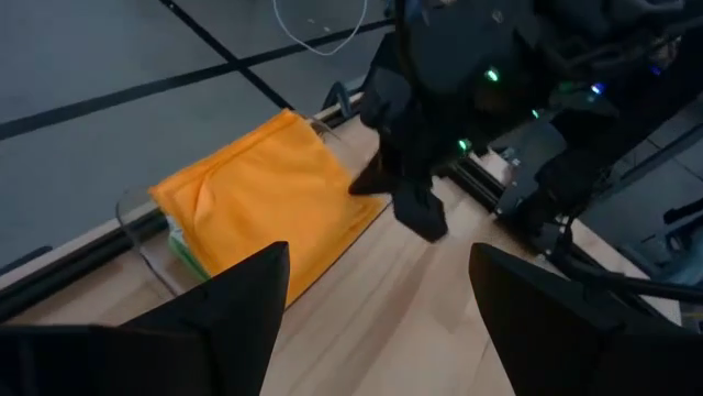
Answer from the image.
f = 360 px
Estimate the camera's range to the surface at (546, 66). 0.24 meters
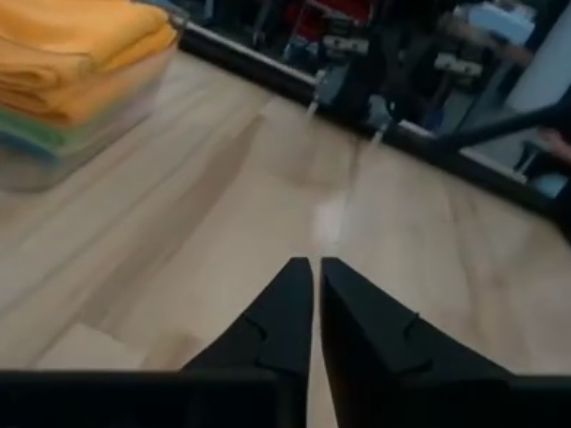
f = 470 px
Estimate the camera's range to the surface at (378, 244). 0.46 meters
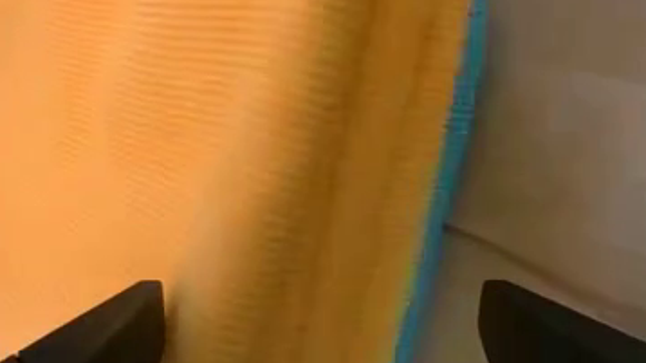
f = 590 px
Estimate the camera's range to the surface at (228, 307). 0.10 meters
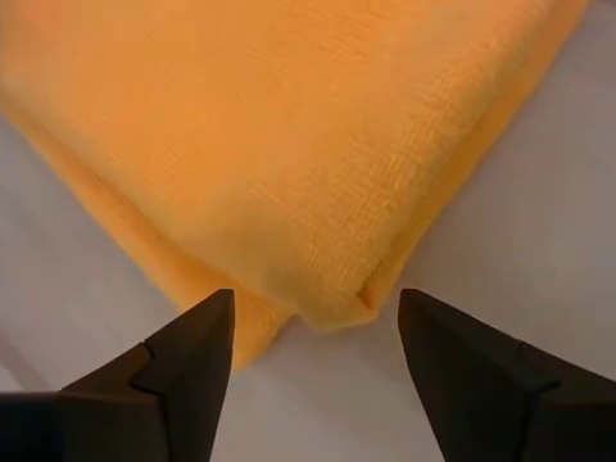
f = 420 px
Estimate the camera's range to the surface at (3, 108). 0.19 meters
